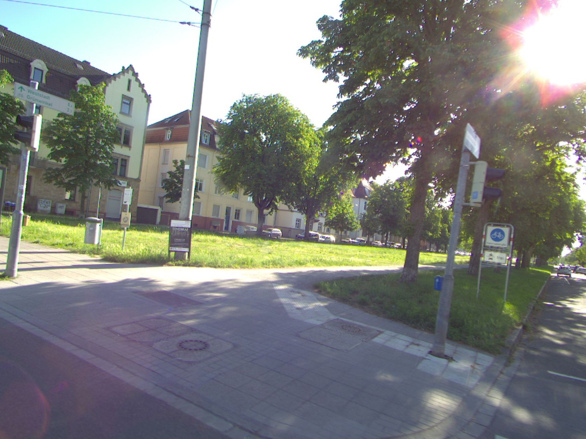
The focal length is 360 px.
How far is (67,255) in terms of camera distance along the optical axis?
9670mm

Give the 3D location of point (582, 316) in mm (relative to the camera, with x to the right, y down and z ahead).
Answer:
(9598, 3093, 11895)

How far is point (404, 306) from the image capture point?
7.30 meters

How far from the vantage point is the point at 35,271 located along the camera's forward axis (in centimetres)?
734

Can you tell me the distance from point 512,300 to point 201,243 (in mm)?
15404

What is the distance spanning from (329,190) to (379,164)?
1380 inches

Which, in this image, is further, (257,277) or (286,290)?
(257,277)

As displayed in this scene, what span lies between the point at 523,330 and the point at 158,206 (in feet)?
168

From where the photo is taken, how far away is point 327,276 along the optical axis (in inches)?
475

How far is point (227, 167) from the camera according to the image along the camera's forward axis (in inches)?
1602

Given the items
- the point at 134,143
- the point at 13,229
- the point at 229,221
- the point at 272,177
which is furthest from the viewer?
the point at 229,221

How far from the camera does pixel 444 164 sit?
1285 cm

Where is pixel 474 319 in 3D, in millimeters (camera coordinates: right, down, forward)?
(3664, 1942, 7234)

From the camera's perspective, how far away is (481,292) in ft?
41.5

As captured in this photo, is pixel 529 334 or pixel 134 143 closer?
pixel 529 334

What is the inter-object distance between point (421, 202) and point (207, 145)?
4479 centimetres

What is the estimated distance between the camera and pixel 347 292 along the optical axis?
861 centimetres

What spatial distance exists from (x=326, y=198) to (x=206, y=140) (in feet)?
66.5

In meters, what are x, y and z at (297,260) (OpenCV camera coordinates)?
(0.19, 1.88, 17.27)

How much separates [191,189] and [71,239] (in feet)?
20.1

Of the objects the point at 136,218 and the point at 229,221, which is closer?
the point at 136,218

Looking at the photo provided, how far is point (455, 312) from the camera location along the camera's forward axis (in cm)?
724

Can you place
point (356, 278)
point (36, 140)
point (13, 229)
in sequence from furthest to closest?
point (13, 229)
point (356, 278)
point (36, 140)
